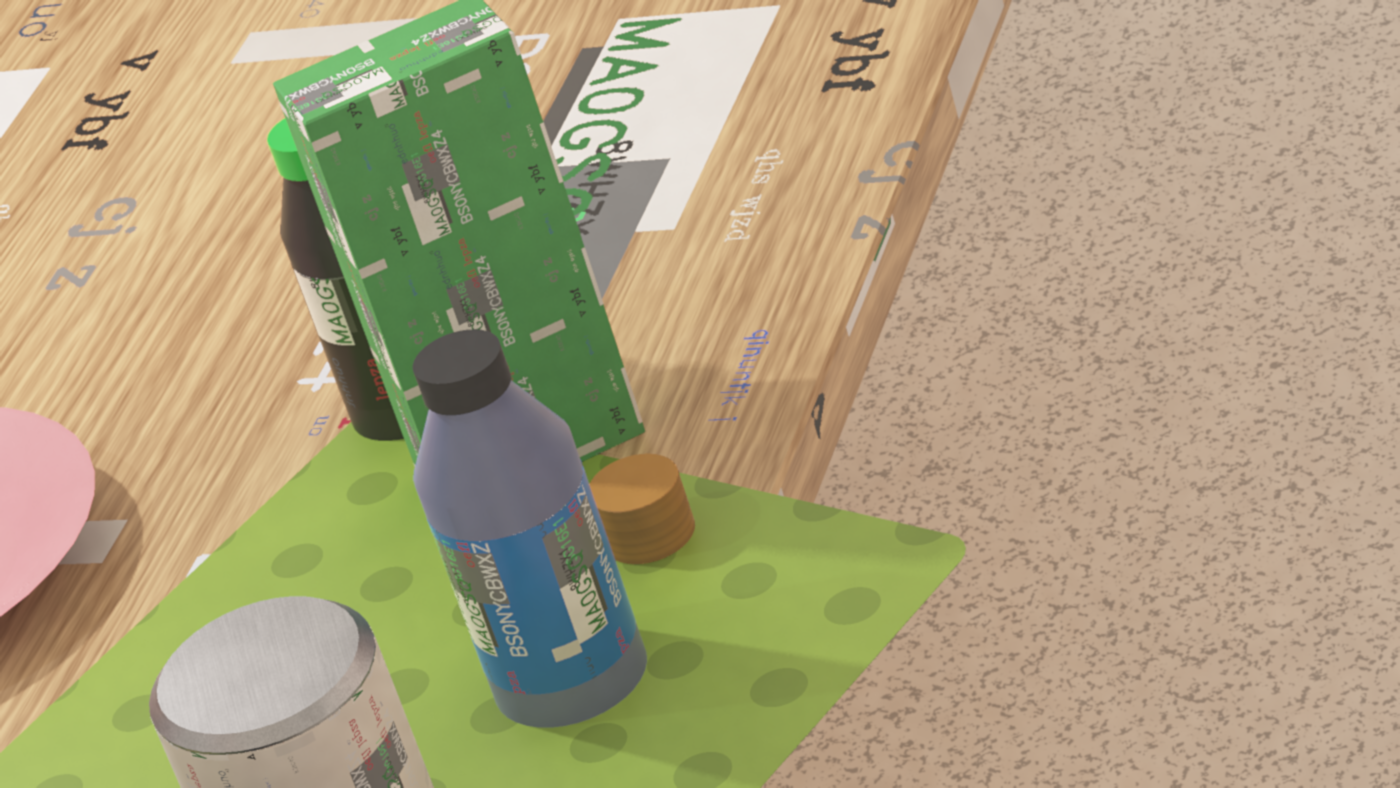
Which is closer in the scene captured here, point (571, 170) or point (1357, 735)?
point (571, 170)

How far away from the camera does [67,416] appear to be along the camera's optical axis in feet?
5.382

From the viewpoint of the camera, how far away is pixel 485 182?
4.752 ft

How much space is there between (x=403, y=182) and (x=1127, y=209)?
1.337 m

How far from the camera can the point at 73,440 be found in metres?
1.579

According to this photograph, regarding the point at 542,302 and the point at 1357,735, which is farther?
the point at 1357,735

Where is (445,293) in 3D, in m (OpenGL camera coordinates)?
(-0.091, 0.036, -1.463)

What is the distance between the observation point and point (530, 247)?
1.468 metres

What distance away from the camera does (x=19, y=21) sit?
6.378ft

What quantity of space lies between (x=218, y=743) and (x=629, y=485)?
0.249 meters

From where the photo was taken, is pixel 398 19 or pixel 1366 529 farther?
pixel 1366 529

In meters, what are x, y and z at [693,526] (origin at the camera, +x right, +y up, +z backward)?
(-0.002, -0.047, -1.464)

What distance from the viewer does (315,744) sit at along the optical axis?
4.110ft

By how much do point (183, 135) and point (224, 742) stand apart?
0.606 meters

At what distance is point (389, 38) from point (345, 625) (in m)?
0.258

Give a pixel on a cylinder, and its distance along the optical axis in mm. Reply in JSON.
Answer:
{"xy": [643, 508], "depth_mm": 1443}

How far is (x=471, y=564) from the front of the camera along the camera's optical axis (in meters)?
1.357

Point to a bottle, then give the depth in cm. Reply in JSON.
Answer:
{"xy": [521, 539], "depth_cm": 134.8}

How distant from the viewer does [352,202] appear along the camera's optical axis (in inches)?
56.36
